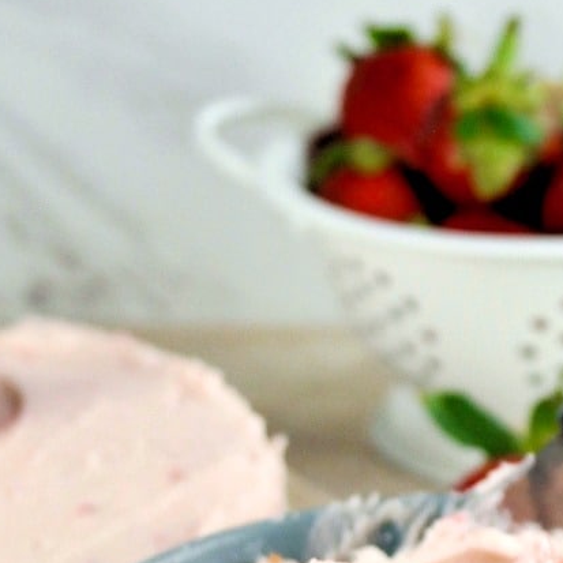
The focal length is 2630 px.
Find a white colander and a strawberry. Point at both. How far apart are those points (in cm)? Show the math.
White colander: pixel (470, 295), depth ≈ 67.8 cm
Strawberry: pixel (488, 128), depth ≈ 67.1 cm
Gap in the image plane ≈ 4.1 cm
Depth gap = 67.8 - 67.1 = 0.7 cm
Straight-line distance = √(gap in the image plane² + depth gap²) = √(4.1² + 0.7²) = 4.2 cm
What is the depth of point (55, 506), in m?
0.58
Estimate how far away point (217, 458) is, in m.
0.60
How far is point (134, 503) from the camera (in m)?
0.58
